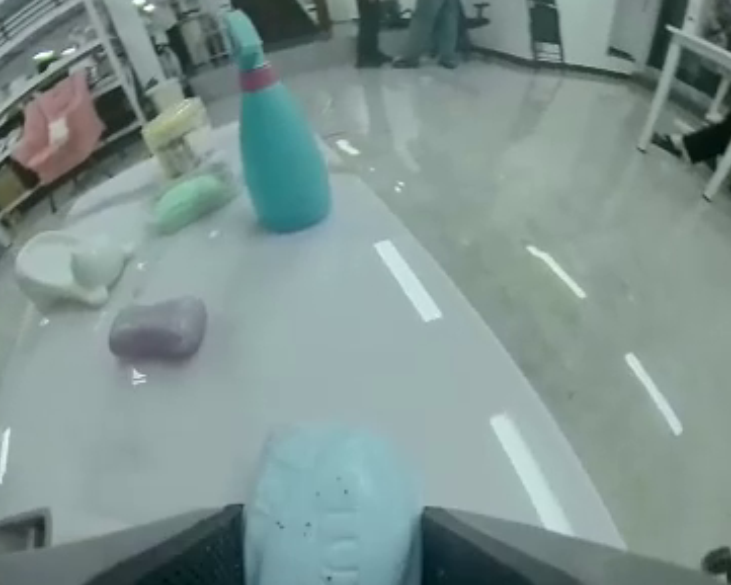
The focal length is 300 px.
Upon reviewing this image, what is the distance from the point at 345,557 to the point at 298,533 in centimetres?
1.4

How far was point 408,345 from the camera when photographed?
8.15 inches

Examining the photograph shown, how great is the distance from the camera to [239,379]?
200 mm

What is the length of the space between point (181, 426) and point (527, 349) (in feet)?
2.41

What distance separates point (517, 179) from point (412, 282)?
1218mm

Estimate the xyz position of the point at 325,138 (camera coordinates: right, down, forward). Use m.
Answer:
(-0.204, -0.840, 1.634)

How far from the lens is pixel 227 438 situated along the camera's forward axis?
17.0 centimetres

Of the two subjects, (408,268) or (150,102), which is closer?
(408,268)

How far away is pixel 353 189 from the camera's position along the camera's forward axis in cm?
35.0

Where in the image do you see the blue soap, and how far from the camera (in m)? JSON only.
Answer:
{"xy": [333, 551], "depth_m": 0.059}

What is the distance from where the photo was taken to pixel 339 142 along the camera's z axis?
1565mm

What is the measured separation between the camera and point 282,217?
297mm

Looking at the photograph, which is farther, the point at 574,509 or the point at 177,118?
the point at 177,118

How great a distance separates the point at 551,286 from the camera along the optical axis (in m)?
0.82

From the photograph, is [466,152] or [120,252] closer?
[120,252]

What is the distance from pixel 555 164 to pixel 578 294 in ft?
2.70

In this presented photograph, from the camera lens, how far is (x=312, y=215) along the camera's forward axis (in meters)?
0.31

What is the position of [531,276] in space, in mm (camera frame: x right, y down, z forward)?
(475, -60, 849)
